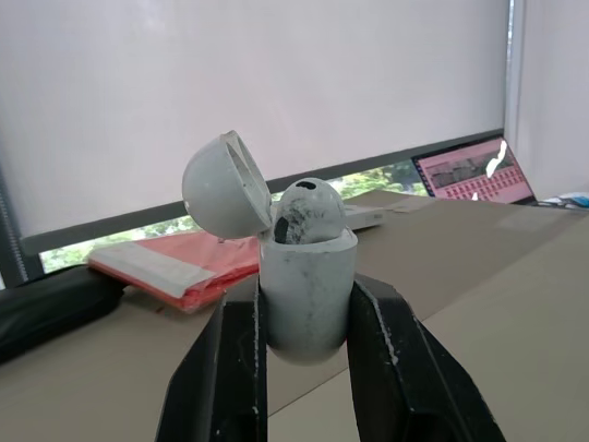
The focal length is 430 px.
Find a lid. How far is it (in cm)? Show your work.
Position in the image: (227, 196)
Edge pixels: (201, 147), (246, 236)
Apparent span = sqrt((246 - 201)^2 + (236 - 147)^2) = 100 px
Actual span: about 1.9 cm
Depth = focal length * actual span / apparent span = 430 * 1.9 / 100 = 8.2 cm
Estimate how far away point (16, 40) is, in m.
0.609
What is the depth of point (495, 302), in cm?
36.2
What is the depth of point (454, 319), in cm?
34.5
